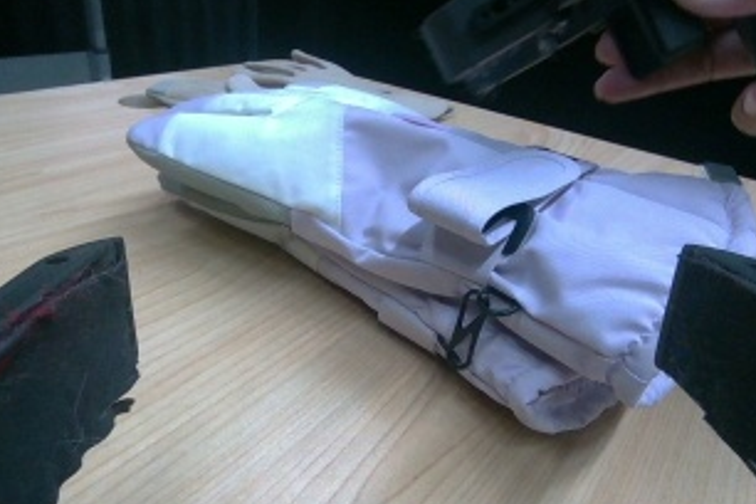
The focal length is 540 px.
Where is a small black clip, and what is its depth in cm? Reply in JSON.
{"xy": [497, 305], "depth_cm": 17.9}
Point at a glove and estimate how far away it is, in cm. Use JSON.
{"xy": [505, 248], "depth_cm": 18.1}
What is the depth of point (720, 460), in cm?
16.8
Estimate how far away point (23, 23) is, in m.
1.550
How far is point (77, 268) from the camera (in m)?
0.071
